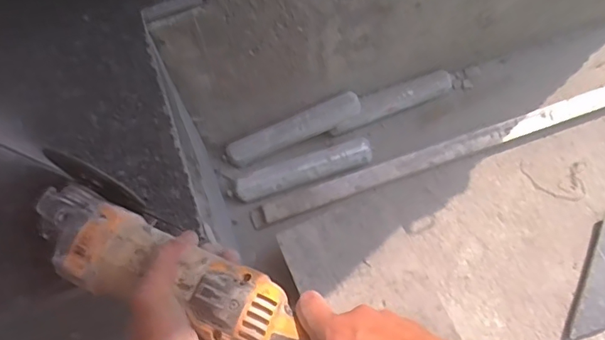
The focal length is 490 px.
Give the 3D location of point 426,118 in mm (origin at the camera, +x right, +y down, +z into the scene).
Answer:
(252, -105, 1004)

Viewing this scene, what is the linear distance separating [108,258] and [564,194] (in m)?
0.843

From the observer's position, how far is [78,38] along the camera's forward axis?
59.0 cm

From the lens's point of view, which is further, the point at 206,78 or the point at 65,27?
the point at 206,78

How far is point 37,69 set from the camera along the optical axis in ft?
1.883

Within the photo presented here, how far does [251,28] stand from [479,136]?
507mm

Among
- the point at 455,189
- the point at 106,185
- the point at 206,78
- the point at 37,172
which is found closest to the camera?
the point at 106,185

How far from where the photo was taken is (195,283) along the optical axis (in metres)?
0.380

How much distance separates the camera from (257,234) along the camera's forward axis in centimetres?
92.3

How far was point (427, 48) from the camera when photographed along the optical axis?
36.51 inches

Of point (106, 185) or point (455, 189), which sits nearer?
point (106, 185)

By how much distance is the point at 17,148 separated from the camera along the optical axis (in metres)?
0.527

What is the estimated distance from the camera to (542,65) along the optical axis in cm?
102.9

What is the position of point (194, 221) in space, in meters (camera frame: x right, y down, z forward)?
(-0.106, 0.050, 0.488)

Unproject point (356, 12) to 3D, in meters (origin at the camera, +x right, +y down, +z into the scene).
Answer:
(0.081, -0.238, 0.750)

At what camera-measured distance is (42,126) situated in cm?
53.9

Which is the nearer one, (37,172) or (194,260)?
(194,260)

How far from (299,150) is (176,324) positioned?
0.656 m

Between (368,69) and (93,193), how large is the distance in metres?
0.586

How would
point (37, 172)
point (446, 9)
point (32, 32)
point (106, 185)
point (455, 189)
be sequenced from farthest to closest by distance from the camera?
point (455, 189) → point (446, 9) → point (32, 32) → point (37, 172) → point (106, 185)

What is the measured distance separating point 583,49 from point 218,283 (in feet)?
3.303

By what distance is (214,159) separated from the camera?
3.122ft

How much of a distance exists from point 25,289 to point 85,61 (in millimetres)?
265
